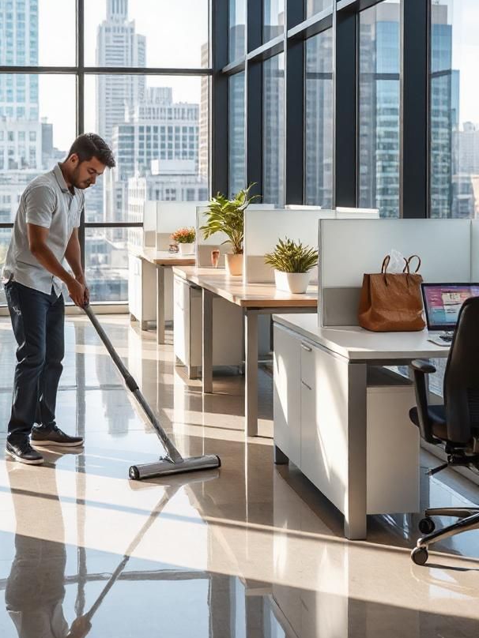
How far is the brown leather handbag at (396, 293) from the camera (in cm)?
421.5
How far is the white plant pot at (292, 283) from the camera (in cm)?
552.7
